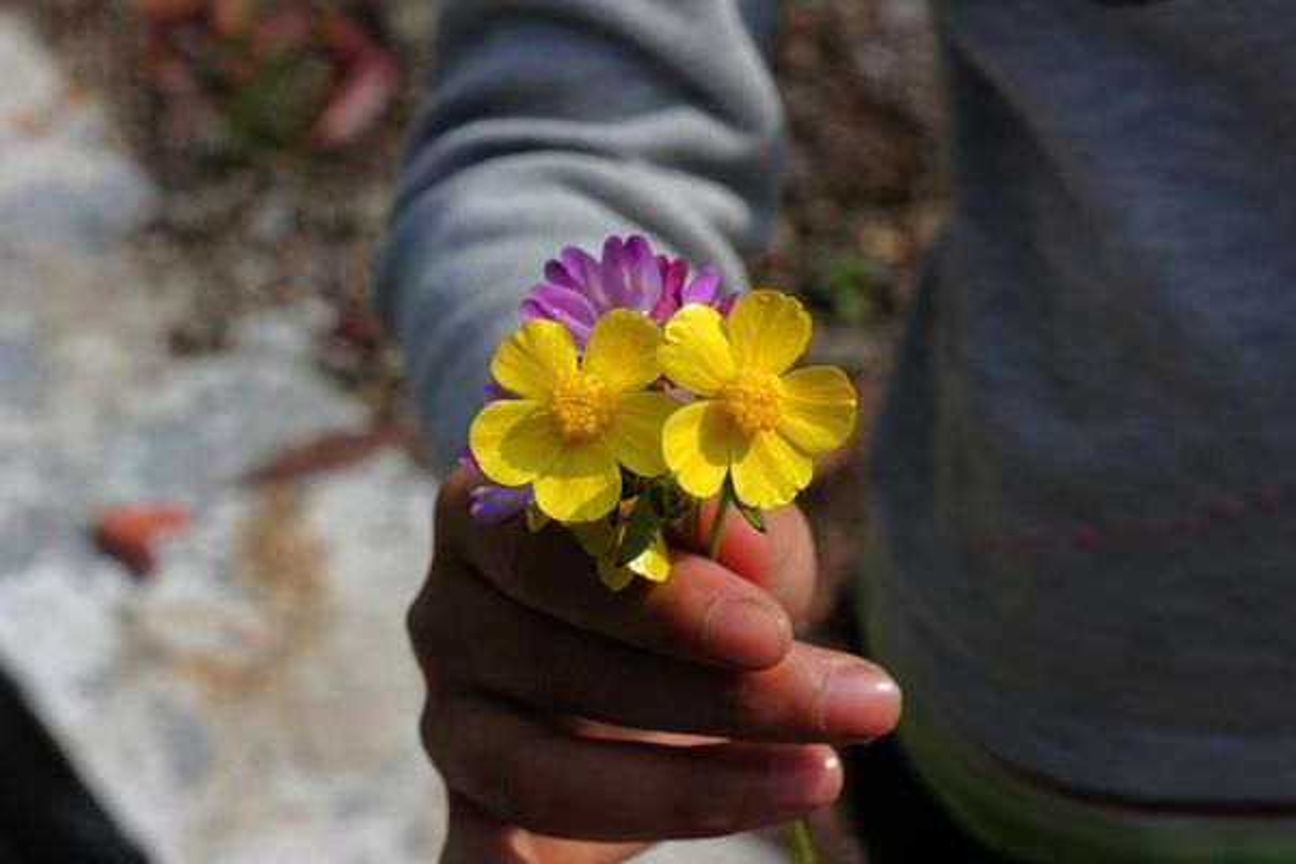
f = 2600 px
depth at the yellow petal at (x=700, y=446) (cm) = 33.8
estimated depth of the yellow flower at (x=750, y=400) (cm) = 34.1
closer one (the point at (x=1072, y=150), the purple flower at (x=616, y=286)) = purple flower at (x=616, y=286)
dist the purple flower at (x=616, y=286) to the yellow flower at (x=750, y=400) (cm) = 3.0
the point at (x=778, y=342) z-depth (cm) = 34.4
